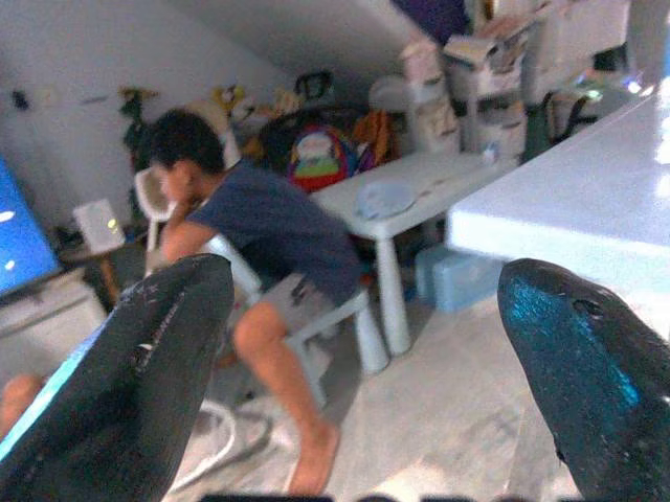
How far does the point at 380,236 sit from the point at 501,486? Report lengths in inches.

26.9 in

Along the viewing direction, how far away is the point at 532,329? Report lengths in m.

0.088 m

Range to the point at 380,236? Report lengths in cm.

123.3 cm

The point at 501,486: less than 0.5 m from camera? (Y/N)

N

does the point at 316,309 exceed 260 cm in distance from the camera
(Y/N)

N

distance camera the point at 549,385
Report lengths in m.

0.083 m

